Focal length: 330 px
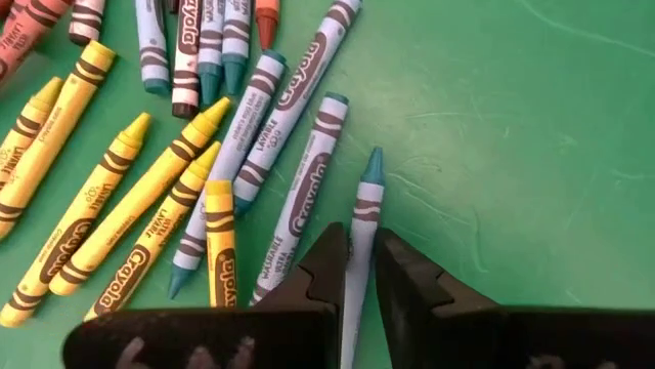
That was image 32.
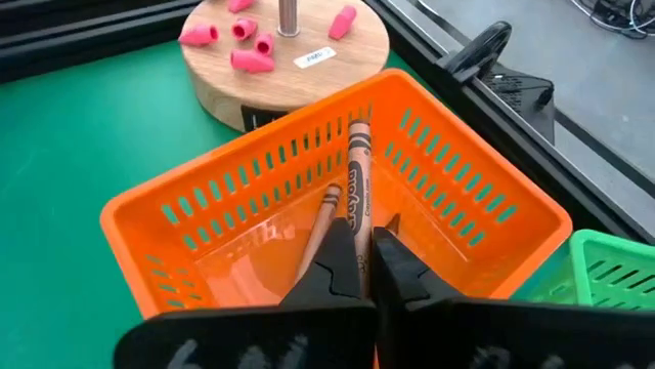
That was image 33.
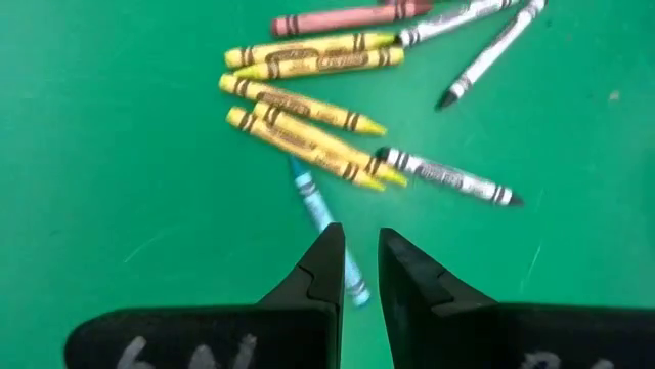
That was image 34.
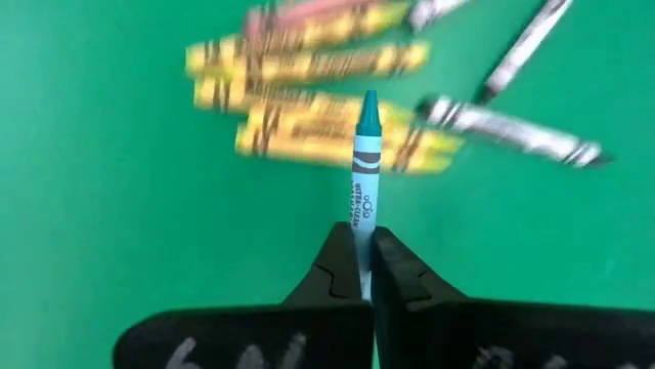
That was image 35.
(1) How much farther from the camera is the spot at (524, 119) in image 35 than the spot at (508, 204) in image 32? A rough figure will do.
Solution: 44 mm
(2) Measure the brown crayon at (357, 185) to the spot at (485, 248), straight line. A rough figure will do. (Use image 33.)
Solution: 101 mm
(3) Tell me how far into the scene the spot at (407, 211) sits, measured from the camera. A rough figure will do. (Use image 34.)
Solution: 181 mm
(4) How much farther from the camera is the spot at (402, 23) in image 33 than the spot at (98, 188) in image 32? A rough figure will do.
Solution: 152 mm
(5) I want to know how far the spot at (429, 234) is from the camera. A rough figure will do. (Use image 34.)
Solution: 182 mm
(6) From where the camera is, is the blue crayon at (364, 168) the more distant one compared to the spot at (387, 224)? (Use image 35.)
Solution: No
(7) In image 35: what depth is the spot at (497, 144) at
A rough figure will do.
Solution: 145 mm
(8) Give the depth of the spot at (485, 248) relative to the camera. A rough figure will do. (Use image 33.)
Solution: 170 mm
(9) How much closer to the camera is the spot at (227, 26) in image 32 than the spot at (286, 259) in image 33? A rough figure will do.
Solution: 63 mm
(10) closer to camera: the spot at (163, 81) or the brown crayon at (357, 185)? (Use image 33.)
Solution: The brown crayon at (357, 185)
